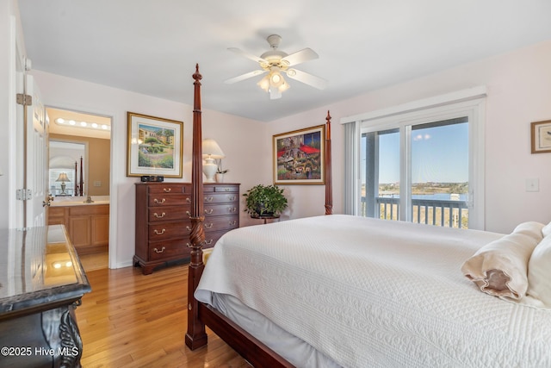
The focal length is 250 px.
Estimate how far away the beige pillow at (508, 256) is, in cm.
81.7
